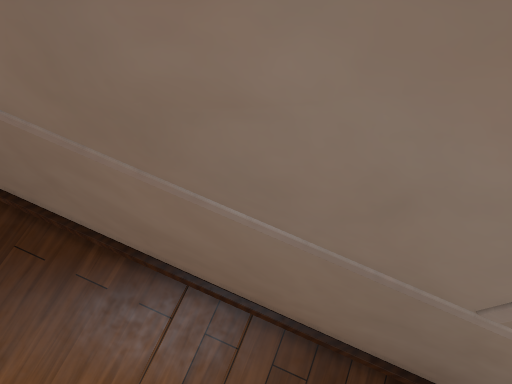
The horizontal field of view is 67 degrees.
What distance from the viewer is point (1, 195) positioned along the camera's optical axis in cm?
144.1

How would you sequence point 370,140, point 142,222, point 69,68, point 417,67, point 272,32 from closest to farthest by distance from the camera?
point 417,67
point 272,32
point 370,140
point 69,68
point 142,222

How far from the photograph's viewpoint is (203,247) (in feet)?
3.39

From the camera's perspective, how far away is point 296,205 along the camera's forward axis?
61.4 centimetres

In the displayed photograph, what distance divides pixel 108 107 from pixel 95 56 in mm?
110

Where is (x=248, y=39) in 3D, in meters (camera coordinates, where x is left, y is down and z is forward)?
(0.007, -0.143, 0.365)

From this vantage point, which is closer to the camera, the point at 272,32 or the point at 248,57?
the point at 272,32

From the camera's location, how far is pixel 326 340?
1.33 metres

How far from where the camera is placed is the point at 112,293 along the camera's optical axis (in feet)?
4.62

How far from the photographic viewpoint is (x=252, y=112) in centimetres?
45.7

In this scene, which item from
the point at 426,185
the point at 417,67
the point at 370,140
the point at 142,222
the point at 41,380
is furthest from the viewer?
the point at 41,380

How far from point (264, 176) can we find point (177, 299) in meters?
0.99

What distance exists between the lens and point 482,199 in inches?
16.75

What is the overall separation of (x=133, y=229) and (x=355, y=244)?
74.9 cm

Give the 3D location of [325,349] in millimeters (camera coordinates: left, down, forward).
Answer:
(-250, 566, 1397)

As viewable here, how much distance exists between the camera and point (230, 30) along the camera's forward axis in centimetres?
36.5

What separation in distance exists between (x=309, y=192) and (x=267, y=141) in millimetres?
113

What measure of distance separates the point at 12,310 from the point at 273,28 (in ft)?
4.72

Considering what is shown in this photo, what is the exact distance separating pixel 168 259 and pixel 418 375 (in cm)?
93.6

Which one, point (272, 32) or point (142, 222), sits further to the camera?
point (142, 222)

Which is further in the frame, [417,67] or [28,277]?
[28,277]

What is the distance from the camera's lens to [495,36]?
27.4 cm

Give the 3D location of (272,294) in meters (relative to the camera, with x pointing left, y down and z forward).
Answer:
(-0.050, 0.308, 1.168)
